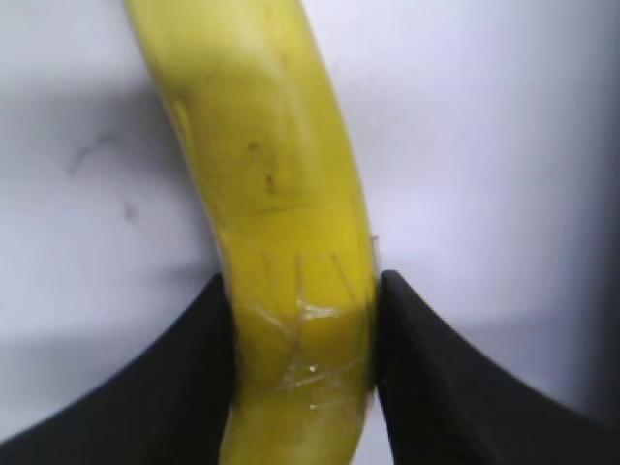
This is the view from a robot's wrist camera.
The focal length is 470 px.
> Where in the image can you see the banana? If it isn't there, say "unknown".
(263,174)
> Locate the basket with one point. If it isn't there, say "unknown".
unknown
